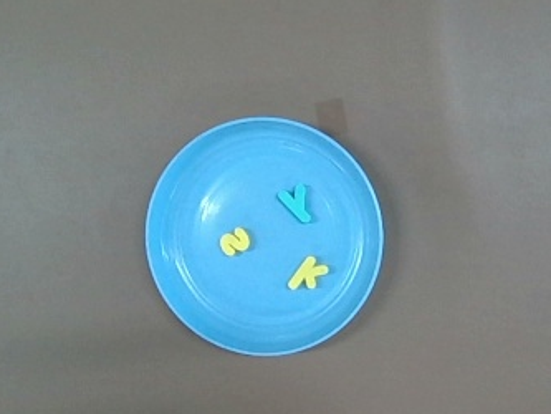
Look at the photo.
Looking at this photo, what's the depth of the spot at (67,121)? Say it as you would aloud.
Five hundred eighty-nine millimetres

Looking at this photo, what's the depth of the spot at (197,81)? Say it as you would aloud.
Five hundred seventy-three millimetres

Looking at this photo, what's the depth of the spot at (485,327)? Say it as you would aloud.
Five hundred thirty-five millimetres

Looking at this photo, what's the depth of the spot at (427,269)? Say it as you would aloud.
Five hundred forty-three millimetres

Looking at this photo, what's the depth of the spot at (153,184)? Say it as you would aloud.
Five hundred seventy-eight millimetres

